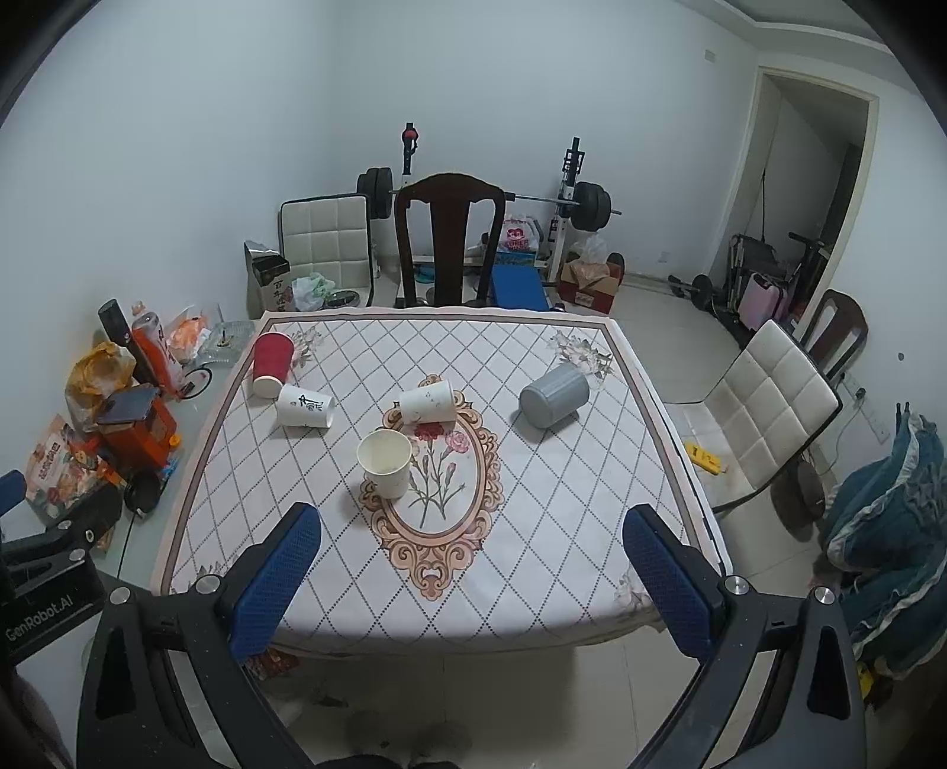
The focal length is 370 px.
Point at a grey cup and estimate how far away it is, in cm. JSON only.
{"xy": [554, 395], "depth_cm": 59.1}
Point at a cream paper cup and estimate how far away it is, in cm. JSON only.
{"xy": [385, 462], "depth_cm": 49.1}
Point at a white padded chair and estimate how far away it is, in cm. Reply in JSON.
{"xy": [769, 407], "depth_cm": 86.1}
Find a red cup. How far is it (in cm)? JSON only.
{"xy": [273, 362], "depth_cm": 61.9}
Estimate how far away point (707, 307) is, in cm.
260.0
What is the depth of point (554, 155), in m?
1.986
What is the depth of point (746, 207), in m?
2.133
